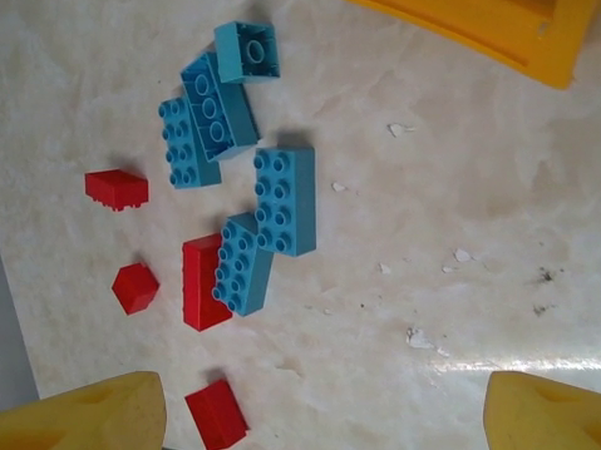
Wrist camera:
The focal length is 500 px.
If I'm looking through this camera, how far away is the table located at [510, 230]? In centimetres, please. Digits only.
23

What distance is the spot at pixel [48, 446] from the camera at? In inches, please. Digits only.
3

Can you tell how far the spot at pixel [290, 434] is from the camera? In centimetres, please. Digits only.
36

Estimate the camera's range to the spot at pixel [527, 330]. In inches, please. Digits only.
9

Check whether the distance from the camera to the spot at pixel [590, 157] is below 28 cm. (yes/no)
Yes

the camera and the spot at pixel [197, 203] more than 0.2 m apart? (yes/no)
Yes

